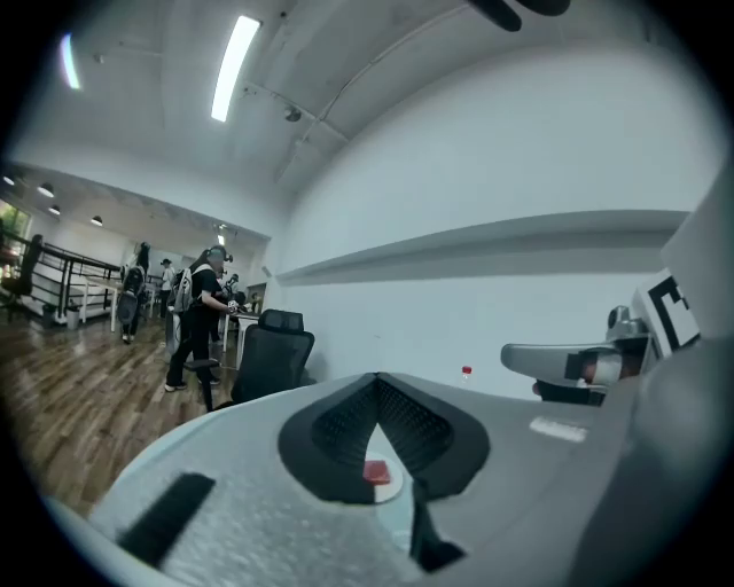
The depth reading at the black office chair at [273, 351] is 1.11 m.
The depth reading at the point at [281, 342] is 1.16 m.
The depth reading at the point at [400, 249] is 0.92 m.
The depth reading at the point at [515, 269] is 0.57 m.
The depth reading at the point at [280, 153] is 2.09 m.
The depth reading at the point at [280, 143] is 1.90 m.
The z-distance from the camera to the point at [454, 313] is 0.72 m.
